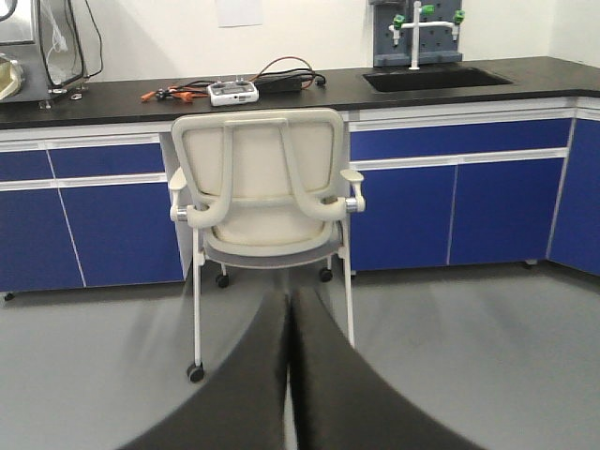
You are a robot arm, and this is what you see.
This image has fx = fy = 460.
farthest of the chair at (x=258, y=187) and the point at (x=369, y=317): the point at (x=369, y=317)
line length the point at (x=77, y=406) to the chair at (x=258, y=187): 3 ft
farther one between the point at (x=553, y=393) and the point at (x=244, y=21): the point at (x=244, y=21)
true distance the point at (x=553, y=393) to the point at (x=244, y=21): 6 ft
viewer distance to the point at (x=77, y=406): 5 ft
sensor-to-point at (x=458, y=199) distance: 6 ft
distance the point at (x=113, y=144) to the point at (x=386, y=81): 4 ft
the point at (x=113, y=144) z distance from camera: 5 ft
